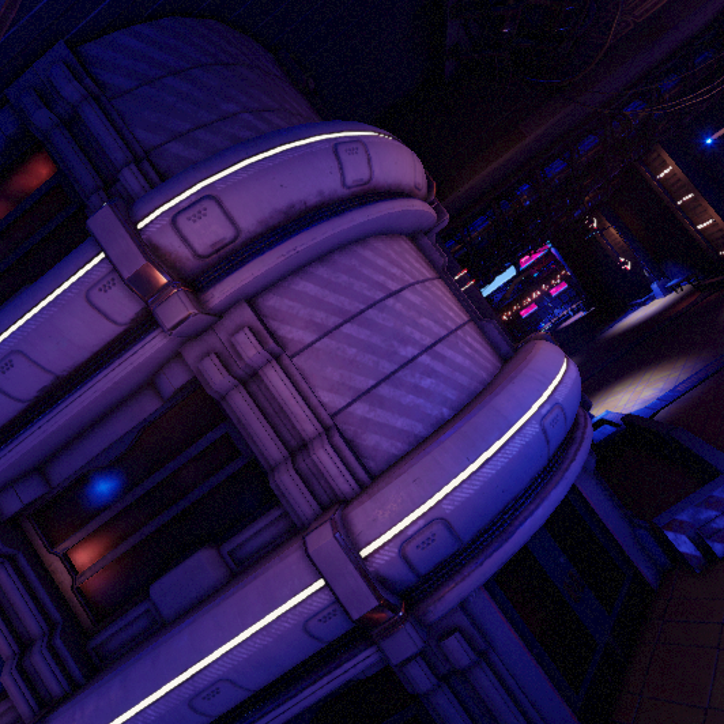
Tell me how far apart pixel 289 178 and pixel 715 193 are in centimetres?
2373

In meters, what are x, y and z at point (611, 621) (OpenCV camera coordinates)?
(3.98, 4.11, 6.86)

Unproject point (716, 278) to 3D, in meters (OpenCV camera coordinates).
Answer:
(17.91, -4.23, 21.17)

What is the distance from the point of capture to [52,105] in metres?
6.40

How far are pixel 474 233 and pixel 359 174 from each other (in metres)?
11.9

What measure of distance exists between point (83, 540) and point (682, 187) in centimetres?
2758

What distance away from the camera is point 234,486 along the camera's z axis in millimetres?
6532

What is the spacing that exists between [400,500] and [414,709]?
3364 mm

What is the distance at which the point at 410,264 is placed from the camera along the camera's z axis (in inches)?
290

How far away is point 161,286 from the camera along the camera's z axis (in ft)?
17.6

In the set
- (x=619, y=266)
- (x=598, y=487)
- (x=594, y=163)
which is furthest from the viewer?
(x=619, y=266)

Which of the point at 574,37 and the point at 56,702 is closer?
the point at 56,702

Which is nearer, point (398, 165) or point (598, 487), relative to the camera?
point (398, 165)

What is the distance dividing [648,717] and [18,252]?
37.1ft

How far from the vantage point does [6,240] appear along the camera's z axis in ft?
23.4

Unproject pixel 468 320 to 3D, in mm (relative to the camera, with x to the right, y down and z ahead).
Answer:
(2002, -778, 8005)

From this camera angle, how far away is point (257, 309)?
615cm

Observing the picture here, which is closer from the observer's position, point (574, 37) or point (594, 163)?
point (574, 37)

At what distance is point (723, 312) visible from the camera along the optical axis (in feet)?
57.7

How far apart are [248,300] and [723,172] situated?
2386 cm

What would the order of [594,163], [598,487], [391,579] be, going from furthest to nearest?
[594,163], [598,487], [391,579]

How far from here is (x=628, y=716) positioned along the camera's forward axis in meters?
5.96

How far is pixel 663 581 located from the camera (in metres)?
7.54
